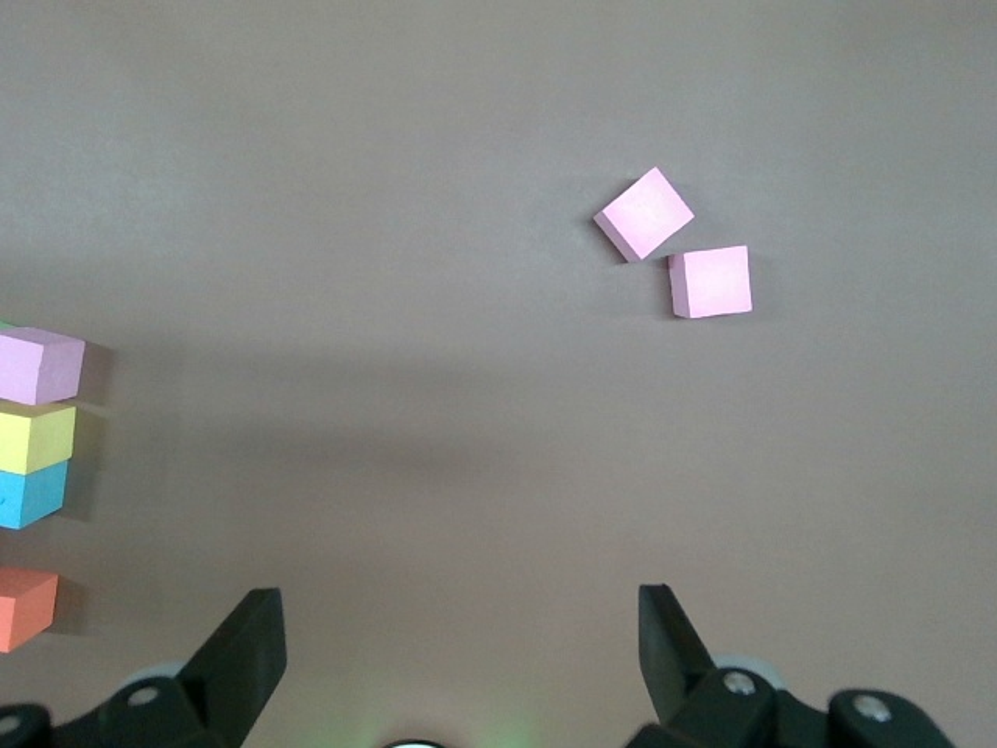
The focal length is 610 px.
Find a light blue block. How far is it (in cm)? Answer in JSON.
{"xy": [28, 497], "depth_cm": 61.0}
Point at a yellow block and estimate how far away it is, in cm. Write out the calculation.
Pixel: (36, 432)
Endpoints: (34, 472), (38, 406)
Apparent size = sqrt((38 - 34)^2 + (472 - 406)^2) = 66 px
Actual size: about 6.8 cm
Distance from the camera = focal length * actual size / apparent size = 610 * 6.8 / 66 = 62.8 cm
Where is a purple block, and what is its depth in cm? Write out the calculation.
Pixel: (39, 359)
Endpoints: (42, 331), (42, 404)
Apparent size = 404 - 331 = 73 px
Actual size: about 7.4 cm
Distance from the camera = focal length * actual size / apparent size = 610 * 7.4 / 73 = 61.8 cm
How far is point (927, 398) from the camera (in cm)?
63.0
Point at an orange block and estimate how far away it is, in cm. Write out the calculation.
Pixel: (25, 591)
Endpoints: (29, 571), (29, 639)
Apparent size = 639 - 571 = 68 px
Actual size: about 7.2 cm
Distance from the camera = focal length * actual size / apparent size = 610 * 7.2 / 68 = 64.6 cm
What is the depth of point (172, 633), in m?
0.69
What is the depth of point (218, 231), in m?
0.62
